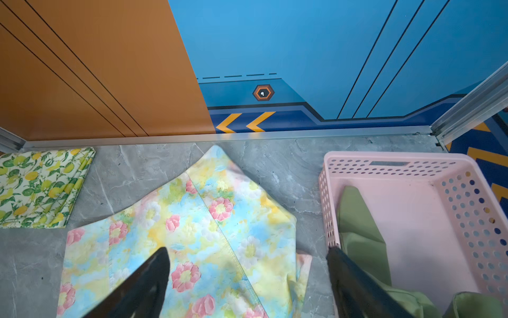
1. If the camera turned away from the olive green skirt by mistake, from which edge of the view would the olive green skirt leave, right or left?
Right.
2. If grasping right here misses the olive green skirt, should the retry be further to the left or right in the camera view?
Right.
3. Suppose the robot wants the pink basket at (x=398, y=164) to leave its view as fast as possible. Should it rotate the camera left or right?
Left.
